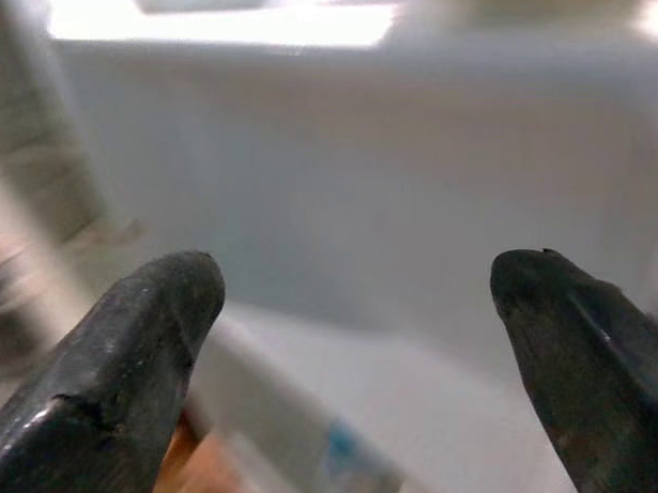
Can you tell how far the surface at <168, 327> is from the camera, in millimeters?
72 mm
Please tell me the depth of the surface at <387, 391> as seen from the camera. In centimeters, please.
26 cm
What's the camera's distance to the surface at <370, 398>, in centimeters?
26 cm
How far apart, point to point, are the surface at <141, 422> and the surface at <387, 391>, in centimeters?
22 cm
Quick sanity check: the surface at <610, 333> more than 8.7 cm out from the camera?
no
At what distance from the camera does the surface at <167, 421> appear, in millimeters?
73 mm
